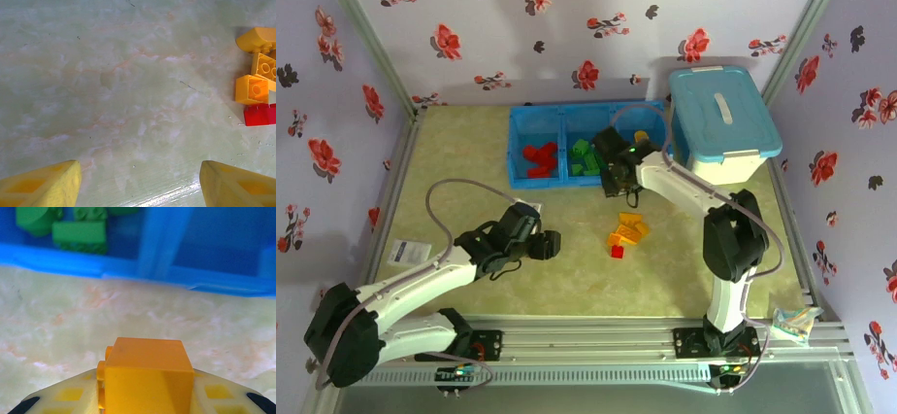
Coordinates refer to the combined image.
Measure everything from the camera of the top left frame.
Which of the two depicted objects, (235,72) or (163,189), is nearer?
(163,189)

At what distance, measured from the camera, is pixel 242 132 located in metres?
0.223

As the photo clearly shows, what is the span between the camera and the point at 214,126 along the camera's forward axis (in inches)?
8.42

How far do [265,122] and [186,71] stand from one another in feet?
0.354

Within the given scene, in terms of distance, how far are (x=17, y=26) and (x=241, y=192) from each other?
22.4 centimetres

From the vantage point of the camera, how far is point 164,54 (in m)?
0.213

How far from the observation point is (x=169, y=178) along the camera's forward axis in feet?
0.623

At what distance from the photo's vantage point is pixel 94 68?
0.189 m

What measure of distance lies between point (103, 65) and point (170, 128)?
0.102m

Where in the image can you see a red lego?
(261, 114)

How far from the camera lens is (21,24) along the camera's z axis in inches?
7.00

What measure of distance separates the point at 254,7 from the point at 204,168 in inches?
11.38

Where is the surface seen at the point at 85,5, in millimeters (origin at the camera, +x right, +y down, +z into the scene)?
(-60, -111, 198)

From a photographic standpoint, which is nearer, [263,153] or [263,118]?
[263,118]

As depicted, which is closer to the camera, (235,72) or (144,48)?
(144,48)

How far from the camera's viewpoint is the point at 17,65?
171 millimetres

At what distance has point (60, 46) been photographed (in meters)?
0.184

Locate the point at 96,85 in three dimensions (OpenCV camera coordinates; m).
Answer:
(-0.044, -0.019, 0.187)
